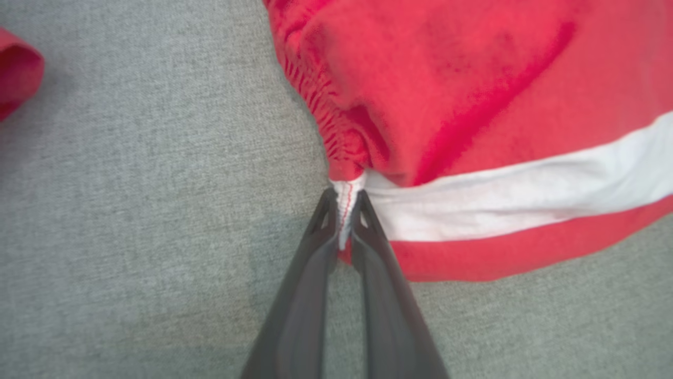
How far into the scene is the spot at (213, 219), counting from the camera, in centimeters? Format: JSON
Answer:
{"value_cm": 9.9}
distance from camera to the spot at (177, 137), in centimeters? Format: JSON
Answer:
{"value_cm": 10.2}
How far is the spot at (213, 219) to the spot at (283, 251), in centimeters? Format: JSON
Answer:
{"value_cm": 3.0}
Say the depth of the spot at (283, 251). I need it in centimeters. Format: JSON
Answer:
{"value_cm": 9.9}
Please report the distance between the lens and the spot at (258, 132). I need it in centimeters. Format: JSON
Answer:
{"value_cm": 10.5}
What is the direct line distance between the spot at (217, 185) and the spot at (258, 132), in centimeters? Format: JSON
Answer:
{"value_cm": 2.6}
